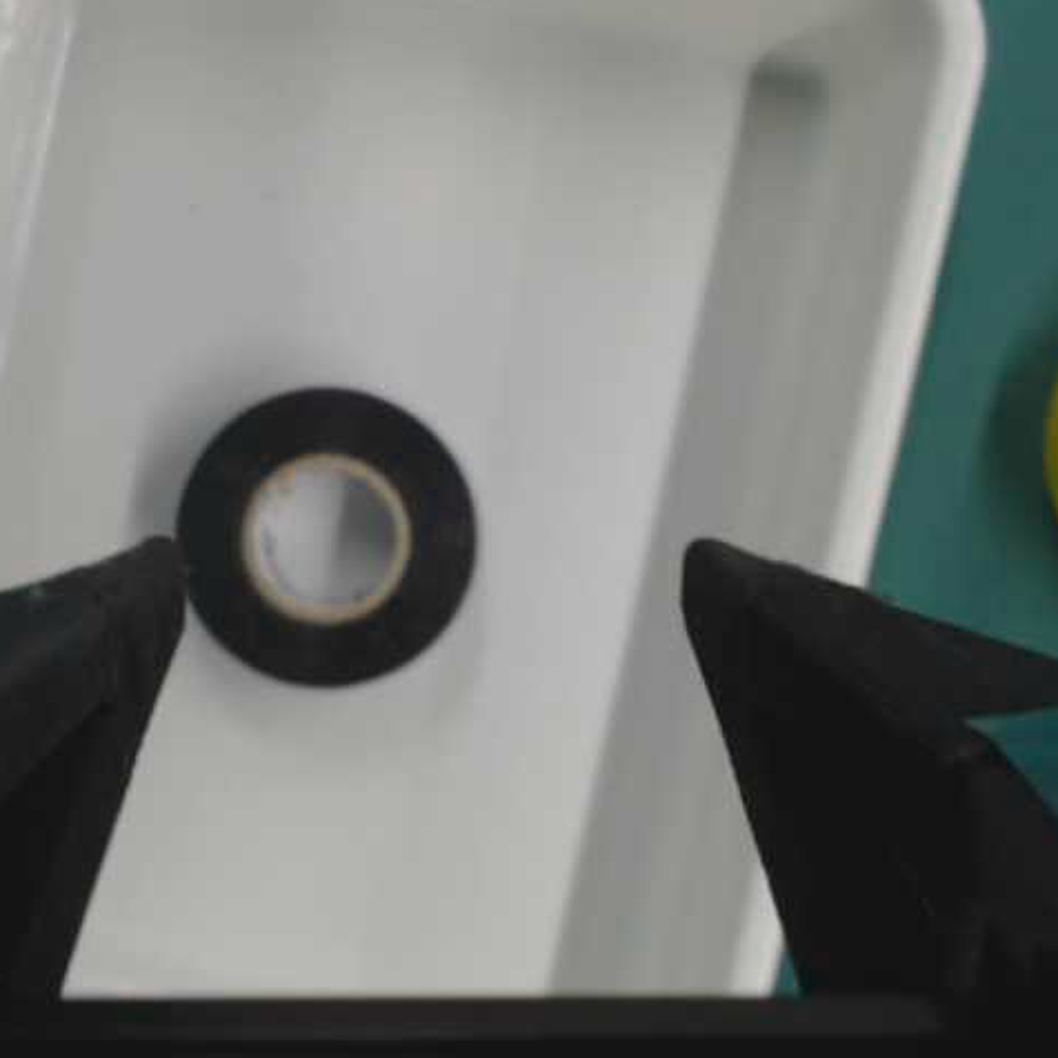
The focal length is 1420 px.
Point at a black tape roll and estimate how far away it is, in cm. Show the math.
Pixel: (352, 430)
Edges: (299, 391), (357, 681)
Size in the image = √((357 − 299)² + (681 − 391)²) = 296 px
True size ≈ 6.6 cm
Depth = focal length × true size ÷ size in the image = 1420 × 6.6 ÷ 296 = 31.7 cm
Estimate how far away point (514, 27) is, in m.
0.329
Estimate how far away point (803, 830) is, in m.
0.134
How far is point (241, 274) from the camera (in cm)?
33.5
